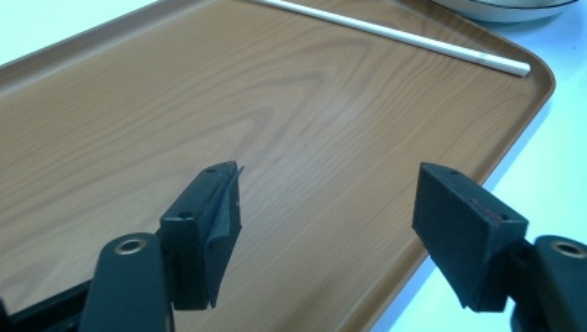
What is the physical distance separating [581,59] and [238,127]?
0.281 metres

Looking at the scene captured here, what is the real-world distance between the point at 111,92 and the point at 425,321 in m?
0.230

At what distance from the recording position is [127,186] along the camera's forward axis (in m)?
0.176

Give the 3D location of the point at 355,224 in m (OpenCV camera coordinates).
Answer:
(0.033, 0.031, 0.168)

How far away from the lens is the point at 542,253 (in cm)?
6.3

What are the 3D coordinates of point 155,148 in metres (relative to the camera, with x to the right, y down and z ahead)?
(-0.082, -0.010, 0.190)

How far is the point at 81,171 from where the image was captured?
18.0cm

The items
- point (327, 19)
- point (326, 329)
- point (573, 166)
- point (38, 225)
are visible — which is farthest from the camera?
point (327, 19)

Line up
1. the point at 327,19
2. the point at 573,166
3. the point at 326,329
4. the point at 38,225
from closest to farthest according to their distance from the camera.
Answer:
the point at 326,329 → the point at 38,225 → the point at 573,166 → the point at 327,19

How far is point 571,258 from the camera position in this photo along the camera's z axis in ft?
0.200

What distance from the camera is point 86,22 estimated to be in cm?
25.7

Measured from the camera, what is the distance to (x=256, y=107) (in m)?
0.210

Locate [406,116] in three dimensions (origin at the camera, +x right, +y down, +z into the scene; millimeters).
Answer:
(76, -33, 211)

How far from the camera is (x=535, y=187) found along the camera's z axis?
186 mm

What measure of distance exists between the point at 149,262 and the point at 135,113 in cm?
16.7

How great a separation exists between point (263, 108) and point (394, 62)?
109 mm

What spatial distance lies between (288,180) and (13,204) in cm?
14.6

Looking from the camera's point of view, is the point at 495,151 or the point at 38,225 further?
the point at 495,151

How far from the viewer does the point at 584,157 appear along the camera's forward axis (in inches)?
7.87

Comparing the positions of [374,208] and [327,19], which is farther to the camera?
[327,19]

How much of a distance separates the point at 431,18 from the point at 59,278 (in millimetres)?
314

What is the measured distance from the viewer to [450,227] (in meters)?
0.083

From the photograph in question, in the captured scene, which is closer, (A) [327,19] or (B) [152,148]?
(B) [152,148]
